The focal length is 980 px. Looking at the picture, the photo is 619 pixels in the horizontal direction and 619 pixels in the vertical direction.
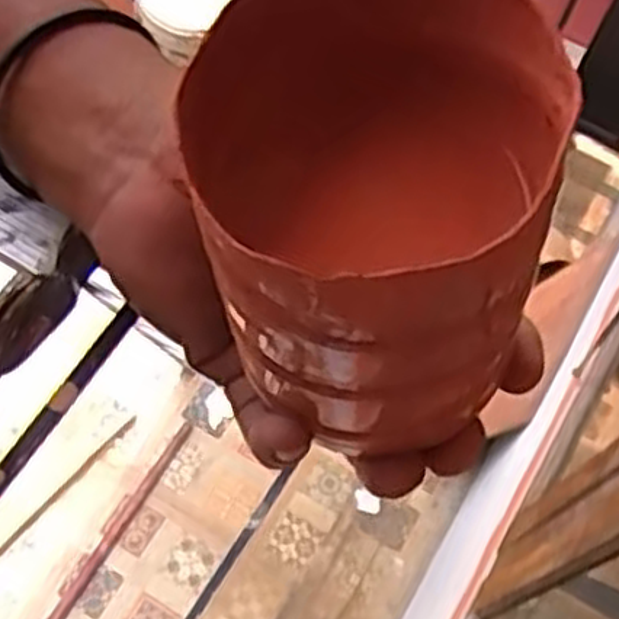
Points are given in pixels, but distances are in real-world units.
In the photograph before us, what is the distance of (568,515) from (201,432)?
129.0cm

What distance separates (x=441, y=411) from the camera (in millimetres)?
273

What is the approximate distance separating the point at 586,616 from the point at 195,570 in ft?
2.91

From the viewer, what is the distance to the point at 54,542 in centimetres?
218.2

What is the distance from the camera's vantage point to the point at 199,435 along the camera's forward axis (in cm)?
232.0

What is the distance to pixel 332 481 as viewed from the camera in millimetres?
2266

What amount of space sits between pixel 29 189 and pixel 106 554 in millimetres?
1979

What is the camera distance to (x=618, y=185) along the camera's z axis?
107.03 inches

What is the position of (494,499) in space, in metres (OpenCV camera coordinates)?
(0.369, 0.379, 1.992)

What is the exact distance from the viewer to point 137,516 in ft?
7.35

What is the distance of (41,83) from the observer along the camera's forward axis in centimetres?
31.6

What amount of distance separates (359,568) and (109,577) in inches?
22.18

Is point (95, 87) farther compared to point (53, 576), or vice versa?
point (53, 576)

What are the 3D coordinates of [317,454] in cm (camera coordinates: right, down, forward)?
(1.8, 34.2, 233.0)

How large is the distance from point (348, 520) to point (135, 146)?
6.690ft

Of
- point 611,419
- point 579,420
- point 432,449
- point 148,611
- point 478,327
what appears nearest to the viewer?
point 478,327

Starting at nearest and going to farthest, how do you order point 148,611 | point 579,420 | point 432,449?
point 432,449, point 579,420, point 148,611

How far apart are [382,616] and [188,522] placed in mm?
483

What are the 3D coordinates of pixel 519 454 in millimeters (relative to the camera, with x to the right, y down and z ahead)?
(411, 283, 1955)

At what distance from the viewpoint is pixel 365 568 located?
7.358ft

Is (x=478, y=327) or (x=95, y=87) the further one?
(x=95, y=87)

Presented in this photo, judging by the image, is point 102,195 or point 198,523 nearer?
point 102,195

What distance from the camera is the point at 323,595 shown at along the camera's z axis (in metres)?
2.21
